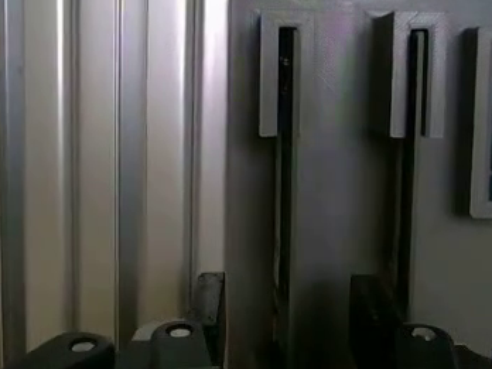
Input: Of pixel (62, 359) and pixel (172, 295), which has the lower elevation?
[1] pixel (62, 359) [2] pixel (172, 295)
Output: 2
